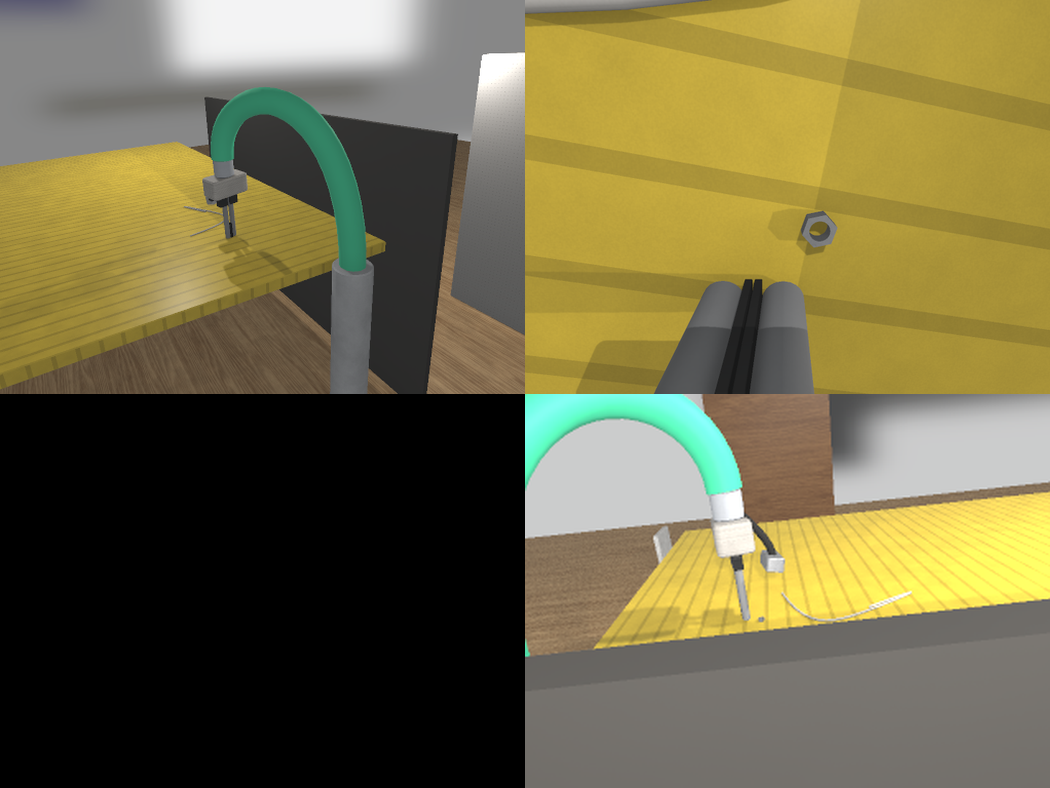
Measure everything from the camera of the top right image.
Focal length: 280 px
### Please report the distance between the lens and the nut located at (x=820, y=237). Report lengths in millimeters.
89 mm

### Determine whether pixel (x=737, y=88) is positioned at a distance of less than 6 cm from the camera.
no

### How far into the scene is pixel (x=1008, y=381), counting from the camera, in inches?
4.3 in

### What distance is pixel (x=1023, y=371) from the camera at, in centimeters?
10.9 cm

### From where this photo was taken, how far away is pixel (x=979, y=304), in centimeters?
10.1 cm

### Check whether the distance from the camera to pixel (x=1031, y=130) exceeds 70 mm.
yes

